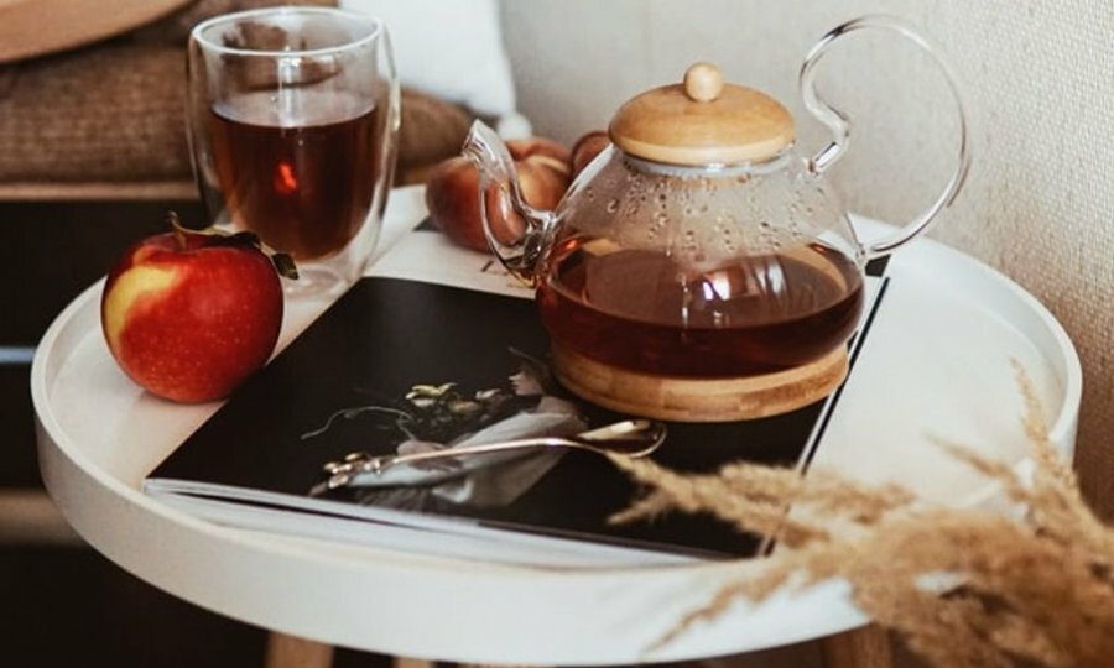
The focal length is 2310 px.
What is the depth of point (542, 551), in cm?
86.7
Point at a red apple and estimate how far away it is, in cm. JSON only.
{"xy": [192, 313], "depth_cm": 97.0}
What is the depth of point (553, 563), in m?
0.861
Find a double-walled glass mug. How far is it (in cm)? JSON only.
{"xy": [296, 134], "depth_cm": 109.0}
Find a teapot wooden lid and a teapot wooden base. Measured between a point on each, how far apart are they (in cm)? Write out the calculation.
Teapot wooden lid: at (702, 121), depth ≈ 93.1 cm
Teapot wooden base: at (698, 390), depth ≈ 95.1 cm
Offset in the image plane ≈ 10.9 cm
Depth offset = 95.1 - 93.1 = 2.0 cm
Straight-line distance = √(offset in the image plane² + depth offset²) = √(10.9² + 2.0²) = 11.1 cm
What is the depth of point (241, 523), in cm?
89.1
